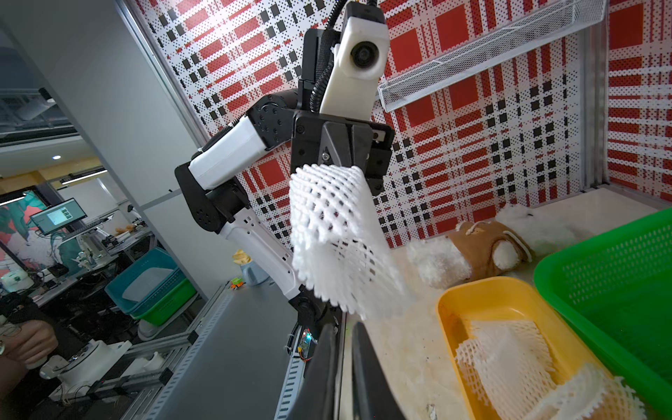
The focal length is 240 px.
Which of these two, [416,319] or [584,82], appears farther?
[584,82]

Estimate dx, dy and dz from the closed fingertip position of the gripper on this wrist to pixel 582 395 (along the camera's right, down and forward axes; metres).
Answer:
(0.255, 0.134, 0.151)

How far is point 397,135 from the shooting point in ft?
2.23

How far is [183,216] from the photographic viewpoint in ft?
2.88

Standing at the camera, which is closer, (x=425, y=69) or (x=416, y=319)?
(x=416, y=319)

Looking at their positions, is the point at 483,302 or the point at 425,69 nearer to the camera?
the point at 483,302

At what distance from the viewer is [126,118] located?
29.50 inches

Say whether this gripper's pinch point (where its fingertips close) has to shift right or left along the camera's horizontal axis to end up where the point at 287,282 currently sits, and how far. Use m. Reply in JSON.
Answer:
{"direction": "left", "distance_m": 0.103}

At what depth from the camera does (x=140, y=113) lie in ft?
2.42

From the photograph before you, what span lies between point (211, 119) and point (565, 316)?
0.87 meters

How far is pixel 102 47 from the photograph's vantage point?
0.67 meters

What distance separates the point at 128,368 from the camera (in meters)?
0.72

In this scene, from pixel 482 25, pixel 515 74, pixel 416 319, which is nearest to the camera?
pixel 416 319

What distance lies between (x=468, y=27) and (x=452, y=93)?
13.6cm

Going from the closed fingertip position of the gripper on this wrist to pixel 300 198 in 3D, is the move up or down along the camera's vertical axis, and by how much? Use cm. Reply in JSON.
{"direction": "up", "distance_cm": 5.5}

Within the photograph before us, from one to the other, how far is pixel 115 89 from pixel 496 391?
1.12 m

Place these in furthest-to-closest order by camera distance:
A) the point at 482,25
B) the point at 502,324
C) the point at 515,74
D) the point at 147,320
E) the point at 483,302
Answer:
the point at 147,320, the point at 515,74, the point at 482,25, the point at 483,302, the point at 502,324

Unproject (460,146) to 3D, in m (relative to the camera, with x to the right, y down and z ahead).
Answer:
(0.350, -0.160, 0.677)

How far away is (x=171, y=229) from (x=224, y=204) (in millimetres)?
649

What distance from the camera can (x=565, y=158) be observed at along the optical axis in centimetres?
66.5

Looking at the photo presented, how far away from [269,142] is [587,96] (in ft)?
2.59

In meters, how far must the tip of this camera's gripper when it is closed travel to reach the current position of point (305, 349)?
0.51

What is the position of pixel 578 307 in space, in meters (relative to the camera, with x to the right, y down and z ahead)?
(0.397, 0.156, 0.390)

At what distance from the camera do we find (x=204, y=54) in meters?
0.64

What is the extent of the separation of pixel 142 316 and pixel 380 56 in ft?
4.23

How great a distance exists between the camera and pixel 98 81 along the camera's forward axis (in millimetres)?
708

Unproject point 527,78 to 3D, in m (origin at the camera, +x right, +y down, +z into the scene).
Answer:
(0.482, -0.305, 0.601)
